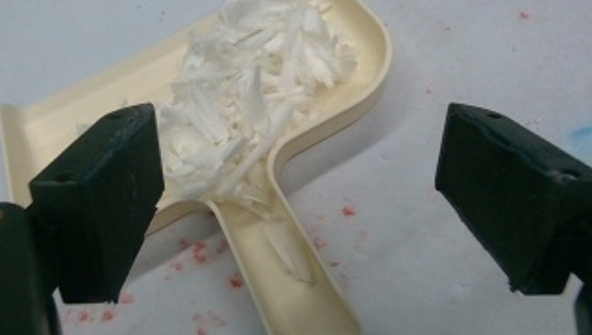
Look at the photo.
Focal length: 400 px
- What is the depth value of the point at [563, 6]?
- About 18.4 centimeters.
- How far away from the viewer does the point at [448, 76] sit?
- It's about 17.6 centimeters away.
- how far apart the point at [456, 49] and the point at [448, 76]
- About 1.6 centimeters.
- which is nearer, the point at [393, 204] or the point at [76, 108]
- It looks like the point at [393, 204] is nearer.
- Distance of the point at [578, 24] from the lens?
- It's about 17.9 centimeters away.
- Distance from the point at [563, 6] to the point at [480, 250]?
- roughly 12.4 centimeters
